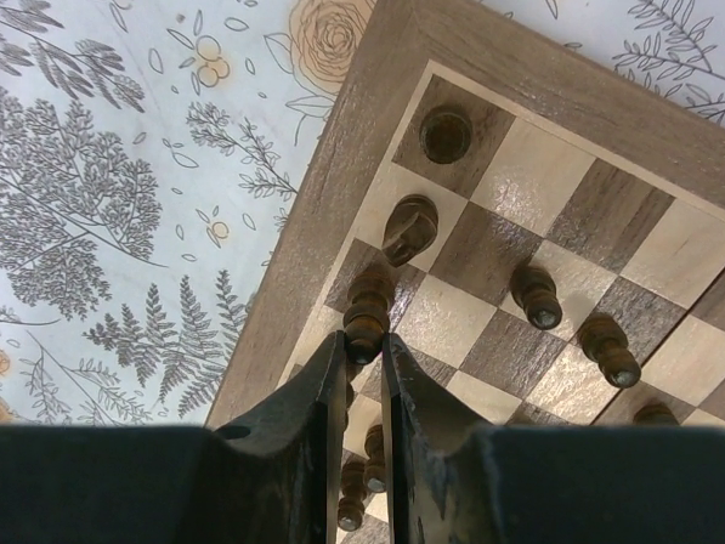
the spot at (488, 253) depth (from camera) (mm) = 170
depth at the spot at (434, 23) (mm) = 148
the spot at (254, 412) distance from lens (mm) = 86
viewer distance to the spot at (272, 489) (mm) = 49
distance camera to the spot at (658, 324) (mm) = 170
camera depth of the spot at (91, 328) (mm) = 240
